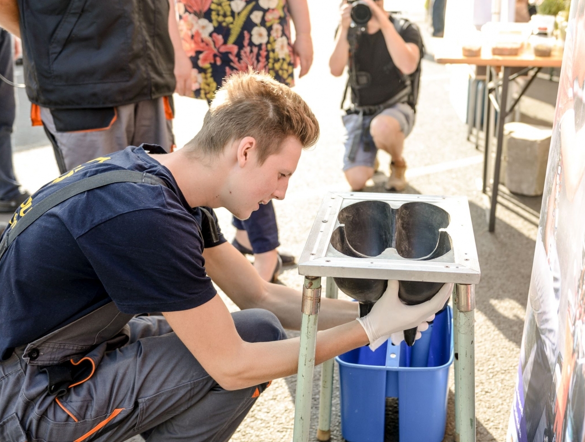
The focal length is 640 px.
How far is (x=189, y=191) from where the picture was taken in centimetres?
143

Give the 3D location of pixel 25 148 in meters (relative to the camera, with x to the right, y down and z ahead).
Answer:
(-1.85, -0.50, 4.41)

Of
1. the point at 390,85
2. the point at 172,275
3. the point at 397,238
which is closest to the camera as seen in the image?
the point at 172,275

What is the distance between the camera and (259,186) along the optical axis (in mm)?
1397

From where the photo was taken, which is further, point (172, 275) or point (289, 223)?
point (289, 223)

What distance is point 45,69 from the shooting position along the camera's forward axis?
2.09 meters

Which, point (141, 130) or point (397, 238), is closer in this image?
point (397, 238)

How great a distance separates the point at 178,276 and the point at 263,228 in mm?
1282

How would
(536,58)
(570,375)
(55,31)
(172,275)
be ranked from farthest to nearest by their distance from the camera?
(536,58) → (55,31) → (172,275) → (570,375)

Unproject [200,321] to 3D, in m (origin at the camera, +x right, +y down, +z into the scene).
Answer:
(-0.19, 0.20, 1.30)

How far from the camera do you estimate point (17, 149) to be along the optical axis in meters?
4.39

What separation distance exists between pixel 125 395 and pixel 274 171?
1.98 ft

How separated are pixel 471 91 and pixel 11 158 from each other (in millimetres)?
2923

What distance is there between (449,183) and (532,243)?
784mm

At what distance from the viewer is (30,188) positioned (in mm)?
3719

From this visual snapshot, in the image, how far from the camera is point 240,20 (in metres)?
2.50

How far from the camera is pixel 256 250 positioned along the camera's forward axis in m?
2.59

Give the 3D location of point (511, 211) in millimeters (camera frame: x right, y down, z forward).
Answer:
(1140, -50, 3343)

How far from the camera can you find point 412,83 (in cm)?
349

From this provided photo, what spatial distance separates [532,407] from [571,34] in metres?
0.75

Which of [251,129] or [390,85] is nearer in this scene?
[251,129]

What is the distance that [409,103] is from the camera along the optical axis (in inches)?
139

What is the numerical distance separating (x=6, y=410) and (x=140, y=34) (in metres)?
1.32
